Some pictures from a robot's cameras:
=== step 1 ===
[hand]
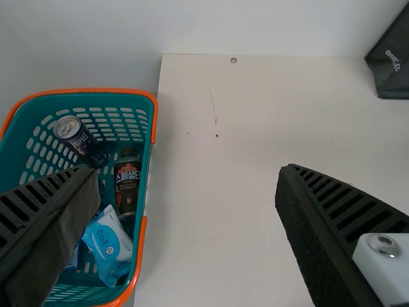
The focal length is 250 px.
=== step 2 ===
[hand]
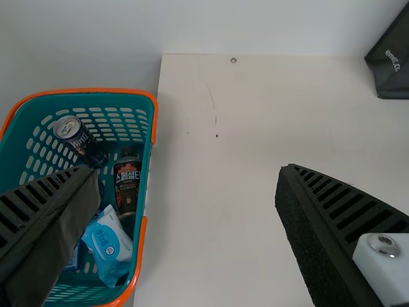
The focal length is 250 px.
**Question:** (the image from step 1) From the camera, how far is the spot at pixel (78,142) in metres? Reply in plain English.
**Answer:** That's 0.498m.

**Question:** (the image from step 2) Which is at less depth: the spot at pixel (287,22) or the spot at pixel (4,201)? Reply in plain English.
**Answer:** That's the spot at pixel (4,201).

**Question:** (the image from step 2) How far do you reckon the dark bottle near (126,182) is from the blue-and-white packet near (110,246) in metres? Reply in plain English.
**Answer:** Looks like 0.128m.

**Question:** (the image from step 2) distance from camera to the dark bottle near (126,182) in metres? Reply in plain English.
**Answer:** Depth: 0.526m.

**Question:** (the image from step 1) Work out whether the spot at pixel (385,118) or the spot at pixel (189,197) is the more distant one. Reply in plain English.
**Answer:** The spot at pixel (385,118) is deeper.

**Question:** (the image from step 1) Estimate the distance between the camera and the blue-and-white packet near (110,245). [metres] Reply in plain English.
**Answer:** The blue-and-white packet near (110,245) sits about 0.481m away.

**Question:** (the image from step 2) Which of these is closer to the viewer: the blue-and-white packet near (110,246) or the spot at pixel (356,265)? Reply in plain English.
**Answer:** The spot at pixel (356,265) sits closer.

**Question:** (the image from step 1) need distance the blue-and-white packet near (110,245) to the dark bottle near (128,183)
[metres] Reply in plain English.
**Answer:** It comes to 0.126m.

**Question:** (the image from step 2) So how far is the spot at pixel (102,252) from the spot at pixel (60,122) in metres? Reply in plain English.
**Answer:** Roughly 0.268m.

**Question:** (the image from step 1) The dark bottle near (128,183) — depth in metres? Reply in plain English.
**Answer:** Estimated at 0.525m.

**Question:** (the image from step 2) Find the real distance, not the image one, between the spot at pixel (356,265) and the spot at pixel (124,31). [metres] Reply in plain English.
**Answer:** Just about 0.593m.

